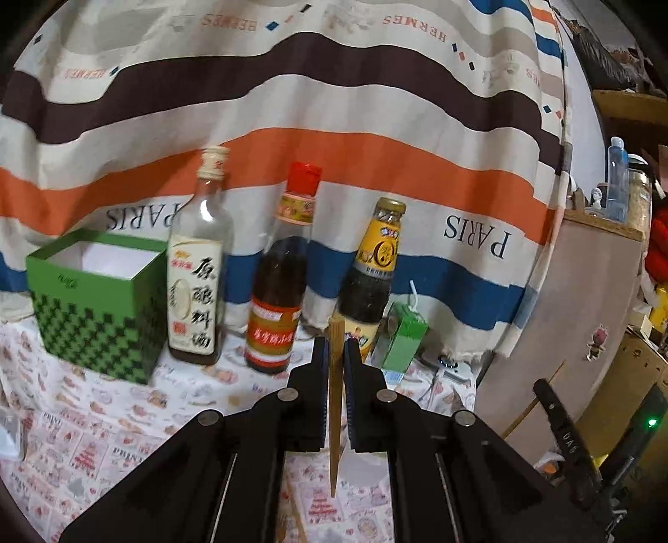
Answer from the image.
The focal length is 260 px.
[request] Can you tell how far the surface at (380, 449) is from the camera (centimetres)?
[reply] 6.2 cm
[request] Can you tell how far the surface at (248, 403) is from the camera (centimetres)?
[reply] 28.3 cm
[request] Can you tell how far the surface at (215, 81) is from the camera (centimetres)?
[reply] 21.8 cm
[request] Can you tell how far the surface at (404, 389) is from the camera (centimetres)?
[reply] 35.4 cm
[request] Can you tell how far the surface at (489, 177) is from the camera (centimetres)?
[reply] 27.7 cm
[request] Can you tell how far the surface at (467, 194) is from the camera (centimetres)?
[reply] 32.1 cm
